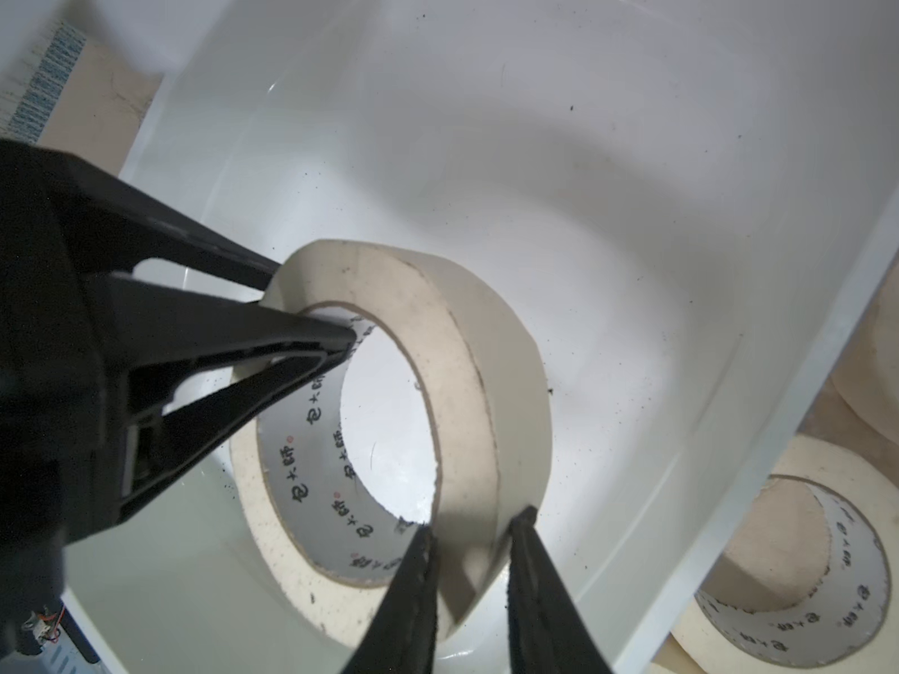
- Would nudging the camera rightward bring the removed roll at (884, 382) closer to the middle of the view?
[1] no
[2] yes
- [2]
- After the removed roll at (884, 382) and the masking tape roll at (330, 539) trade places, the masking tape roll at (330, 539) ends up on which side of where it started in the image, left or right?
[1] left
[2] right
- [2]
